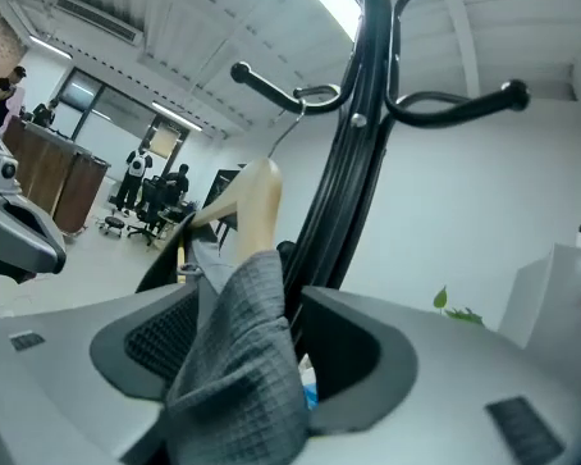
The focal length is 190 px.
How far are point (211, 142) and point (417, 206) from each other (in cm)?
403.5

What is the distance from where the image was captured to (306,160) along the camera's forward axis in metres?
2.103

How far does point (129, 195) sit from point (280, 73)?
3877 mm

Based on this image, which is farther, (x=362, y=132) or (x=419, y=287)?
(x=419, y=287)

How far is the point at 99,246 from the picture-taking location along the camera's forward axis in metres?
1.708

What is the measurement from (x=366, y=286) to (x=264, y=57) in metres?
2.267

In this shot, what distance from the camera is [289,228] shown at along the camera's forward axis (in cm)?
198.6

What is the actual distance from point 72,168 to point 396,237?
2.968 meters

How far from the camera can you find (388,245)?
1.381 m

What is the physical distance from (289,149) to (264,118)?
117.8 centimetres

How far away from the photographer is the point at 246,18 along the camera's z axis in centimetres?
108.4

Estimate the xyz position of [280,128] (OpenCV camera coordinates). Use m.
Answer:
(-0.100, -1.545, 2.625)

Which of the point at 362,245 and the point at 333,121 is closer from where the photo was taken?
the point at 362,245

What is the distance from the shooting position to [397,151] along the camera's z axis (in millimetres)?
1464

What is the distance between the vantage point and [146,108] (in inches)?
118.16

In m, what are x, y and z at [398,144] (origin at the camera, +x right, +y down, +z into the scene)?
(0.942, -0.696, 1.465)

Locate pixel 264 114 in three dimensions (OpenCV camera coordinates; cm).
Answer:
(-38.4, -198.2, 284.5)

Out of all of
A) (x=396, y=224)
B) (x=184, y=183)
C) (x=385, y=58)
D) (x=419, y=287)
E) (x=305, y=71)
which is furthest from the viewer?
(x=184, y=183)

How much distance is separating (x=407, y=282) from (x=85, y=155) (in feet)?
9.761

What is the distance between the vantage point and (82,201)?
4.282 feet

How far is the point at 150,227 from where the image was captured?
290.5 centimetres

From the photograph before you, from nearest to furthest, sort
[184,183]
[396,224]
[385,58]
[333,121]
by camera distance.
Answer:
1. [385,58]
2. [396,224]
3. [333,121]
4. [184,183]

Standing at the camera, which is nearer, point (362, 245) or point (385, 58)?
point (385, 58)
